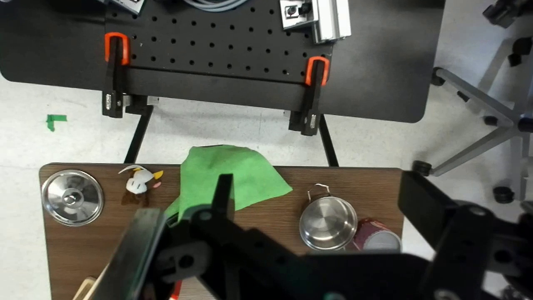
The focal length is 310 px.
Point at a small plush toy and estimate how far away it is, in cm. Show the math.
Location: (145, 180)
Edges: (137, 203), (141, 166)
Apparent span = √((141 - 137)² + (203 - 166)²) = 37 px
Real span ≈ 6.1 cm
Distance = focal length × real span / apparent span = 310 × 6.1 / 37 = 51.1 cm
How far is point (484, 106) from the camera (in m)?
1.036
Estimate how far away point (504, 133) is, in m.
1.041
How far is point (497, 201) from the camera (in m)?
1.236
